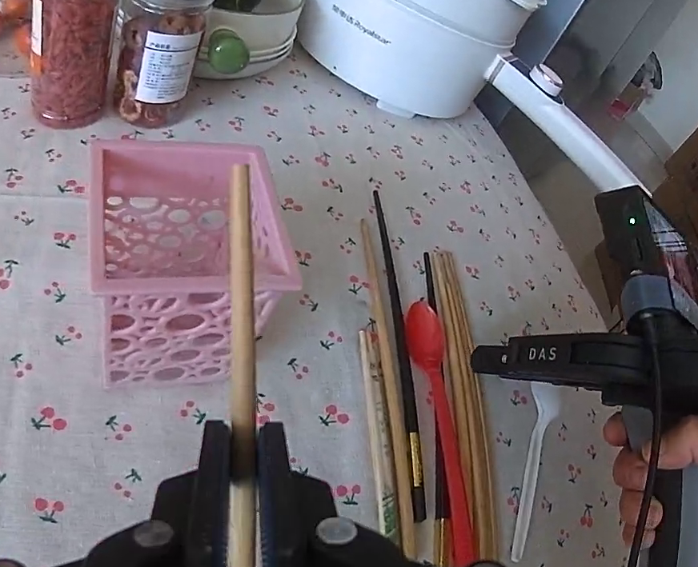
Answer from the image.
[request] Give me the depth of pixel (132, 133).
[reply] 32.1 cm.
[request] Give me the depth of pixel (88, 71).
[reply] 27.1 cm.
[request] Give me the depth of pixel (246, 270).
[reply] 13.8 cm.
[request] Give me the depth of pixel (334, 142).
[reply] 41.2 cm.
